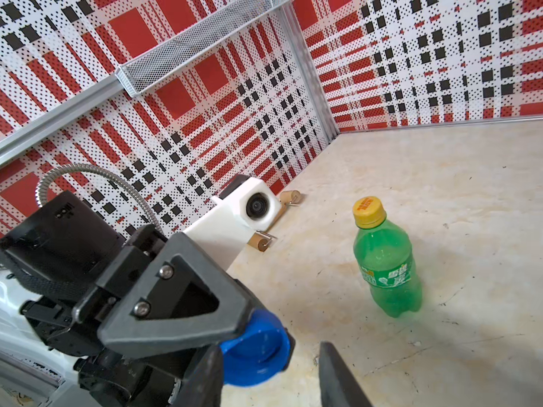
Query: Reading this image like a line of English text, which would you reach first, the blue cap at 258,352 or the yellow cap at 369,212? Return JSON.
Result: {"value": "the blue cap"}
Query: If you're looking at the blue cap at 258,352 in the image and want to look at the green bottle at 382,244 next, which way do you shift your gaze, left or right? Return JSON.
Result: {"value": "right"}
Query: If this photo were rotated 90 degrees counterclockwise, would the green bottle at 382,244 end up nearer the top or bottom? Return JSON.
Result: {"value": "top"}
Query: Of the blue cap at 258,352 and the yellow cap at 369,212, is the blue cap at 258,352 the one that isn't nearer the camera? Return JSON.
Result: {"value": "no"}
